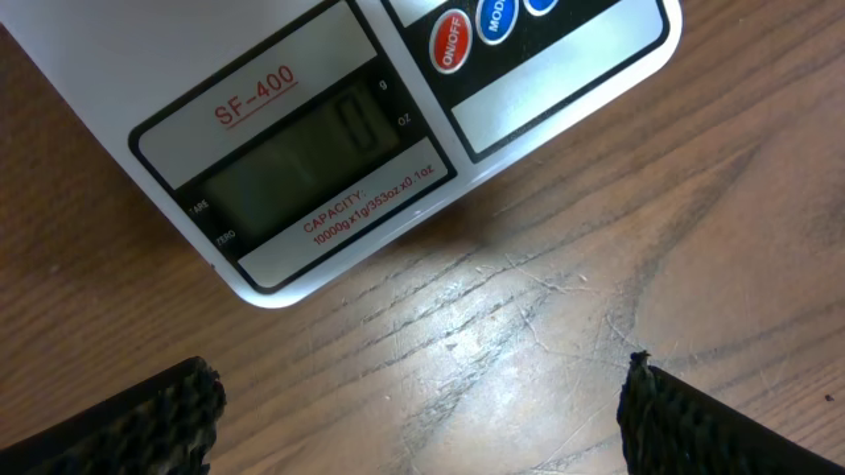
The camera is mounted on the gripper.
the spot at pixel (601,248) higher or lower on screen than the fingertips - higher
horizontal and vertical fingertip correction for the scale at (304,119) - 0.031 metres to the left, 0.051 metres up
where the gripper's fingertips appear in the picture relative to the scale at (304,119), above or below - below
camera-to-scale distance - 0.113 metres
